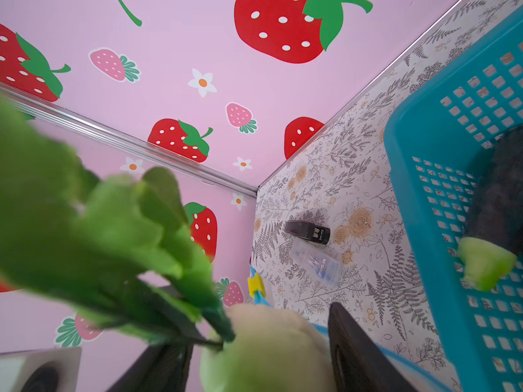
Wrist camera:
Could you tell me the side and height adjustment to line the gripper up with the eggplant at pixel [516, 184], in inches? Roughly is fine. Say it as you would aloud.
Right by eight inches; up by one inch
Along the gripper's forward direction, how far do the fingertips have left to the eggplant at pixel [516, 184], in inches? Roughly is fine. Say it as you would aloud.
Three inches
